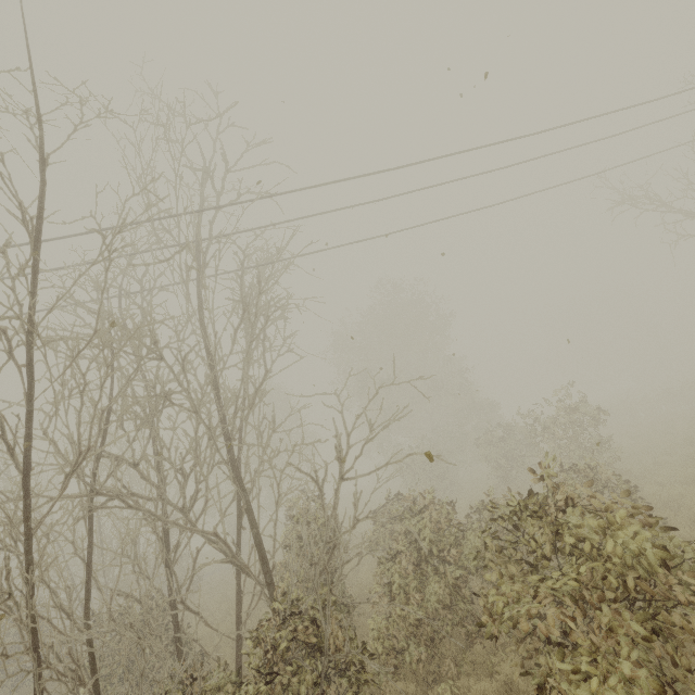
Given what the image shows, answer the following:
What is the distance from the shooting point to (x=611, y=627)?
11.8 ft

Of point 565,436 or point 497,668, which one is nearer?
point 497,668

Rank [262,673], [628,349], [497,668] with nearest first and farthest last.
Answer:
[262,673] → [497,668] → [628,349]

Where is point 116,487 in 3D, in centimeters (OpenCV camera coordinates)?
(-357, 216, 537)

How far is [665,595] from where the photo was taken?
3.80 m

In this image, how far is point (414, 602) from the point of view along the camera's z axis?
6.77 m

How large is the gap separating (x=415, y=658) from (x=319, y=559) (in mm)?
2661

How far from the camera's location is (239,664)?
6156mm

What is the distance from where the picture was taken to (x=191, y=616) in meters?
14.9

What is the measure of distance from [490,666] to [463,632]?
66 centimetres

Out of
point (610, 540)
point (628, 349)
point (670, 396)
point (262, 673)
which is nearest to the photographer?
point (610, 540)

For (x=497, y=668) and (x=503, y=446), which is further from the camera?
(x=503, y=446)

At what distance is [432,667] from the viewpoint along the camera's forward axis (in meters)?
6.48

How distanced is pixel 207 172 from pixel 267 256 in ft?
9.73

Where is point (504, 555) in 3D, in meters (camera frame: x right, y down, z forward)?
(2.22, 2.94, 4.92)

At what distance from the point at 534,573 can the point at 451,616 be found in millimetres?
2985

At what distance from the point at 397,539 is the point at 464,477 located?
21817mm

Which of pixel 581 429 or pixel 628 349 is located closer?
pixel 581 429

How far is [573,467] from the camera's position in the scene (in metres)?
9.30
